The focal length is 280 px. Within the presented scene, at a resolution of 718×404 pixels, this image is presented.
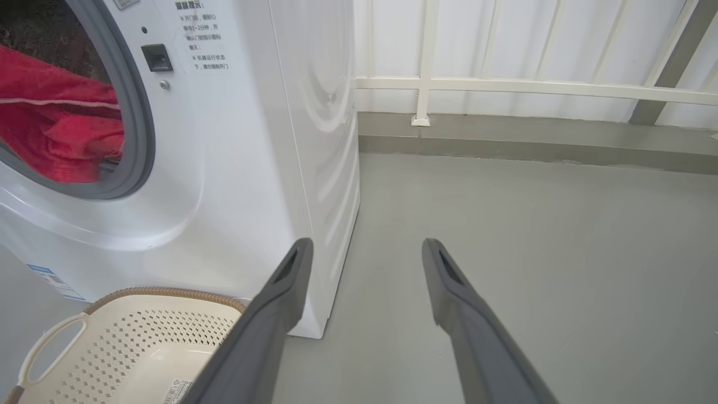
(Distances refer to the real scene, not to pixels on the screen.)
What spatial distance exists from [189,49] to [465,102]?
49.32 inches

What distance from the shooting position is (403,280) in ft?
2.110

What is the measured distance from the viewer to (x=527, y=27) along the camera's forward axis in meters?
0.935

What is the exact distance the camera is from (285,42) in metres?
0.263

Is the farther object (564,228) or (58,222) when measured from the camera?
(564,228)

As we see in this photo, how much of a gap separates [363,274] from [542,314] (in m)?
0.388

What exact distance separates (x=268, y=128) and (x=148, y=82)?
5.06 inches

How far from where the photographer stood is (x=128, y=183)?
349 mm

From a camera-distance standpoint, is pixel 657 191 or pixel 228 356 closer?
pixel 228 356

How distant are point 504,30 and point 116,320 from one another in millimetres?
1367

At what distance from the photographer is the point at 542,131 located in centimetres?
107.6

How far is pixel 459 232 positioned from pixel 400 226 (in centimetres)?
16.0

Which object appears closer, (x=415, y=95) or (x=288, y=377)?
(x=288, y=377)

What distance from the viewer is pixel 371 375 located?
48.8 centimetres

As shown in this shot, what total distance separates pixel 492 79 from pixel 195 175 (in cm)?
112.3

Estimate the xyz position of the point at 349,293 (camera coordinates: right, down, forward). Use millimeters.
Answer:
(-19, 152, 622)

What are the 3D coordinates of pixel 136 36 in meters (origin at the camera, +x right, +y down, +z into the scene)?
(-0.194, -0.166, 0.231)

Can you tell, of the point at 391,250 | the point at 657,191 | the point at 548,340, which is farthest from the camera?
the point at 657,191

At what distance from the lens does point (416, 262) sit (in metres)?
0.682

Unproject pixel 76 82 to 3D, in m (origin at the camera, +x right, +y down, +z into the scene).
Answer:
(-0.327, -0.168, 0.304)

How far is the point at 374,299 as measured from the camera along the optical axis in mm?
608

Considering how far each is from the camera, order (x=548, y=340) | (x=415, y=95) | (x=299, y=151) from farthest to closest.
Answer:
(x=415, y=95) → (x=548, y=340) → (x=299, y=151)

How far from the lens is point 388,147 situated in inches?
44.30
